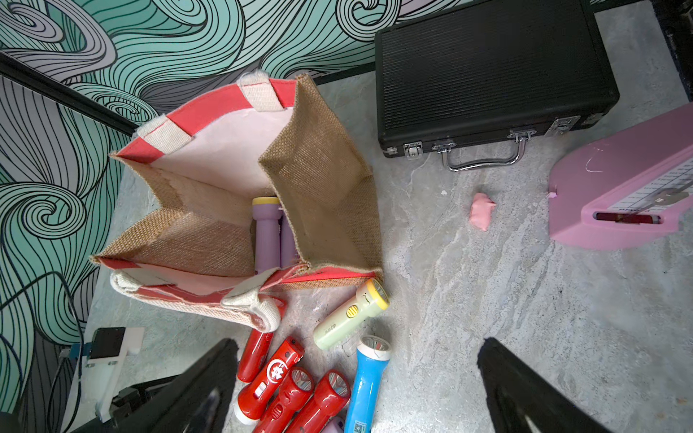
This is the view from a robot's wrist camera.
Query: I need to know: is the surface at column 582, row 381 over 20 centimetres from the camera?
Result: Yes
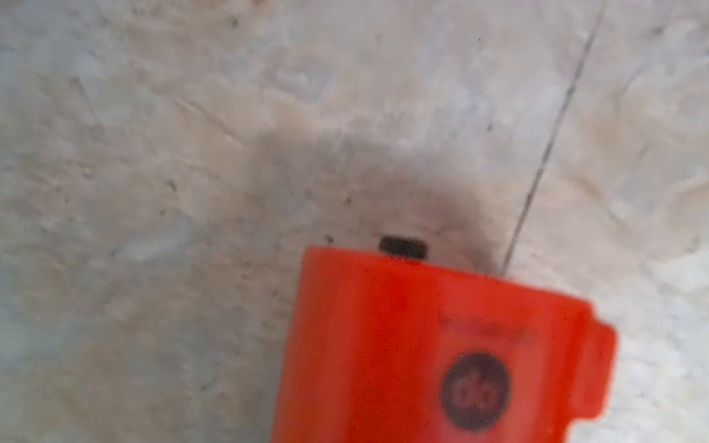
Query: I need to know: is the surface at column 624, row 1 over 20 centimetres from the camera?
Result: No
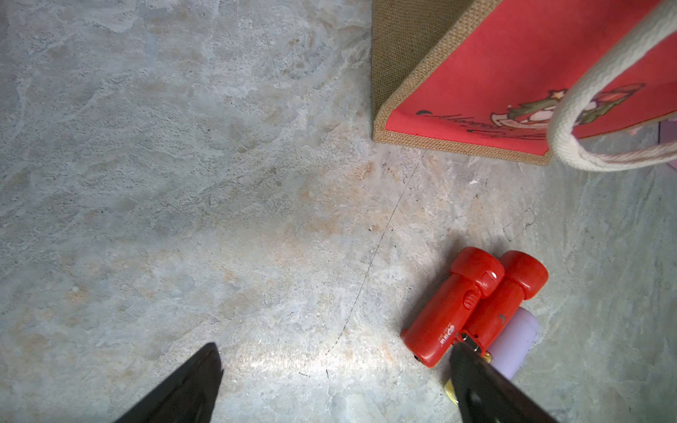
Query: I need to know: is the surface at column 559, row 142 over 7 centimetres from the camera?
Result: Yes
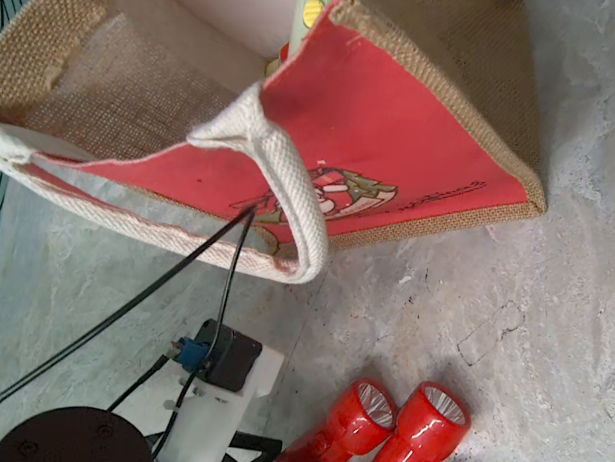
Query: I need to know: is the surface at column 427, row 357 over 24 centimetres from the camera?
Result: Yes
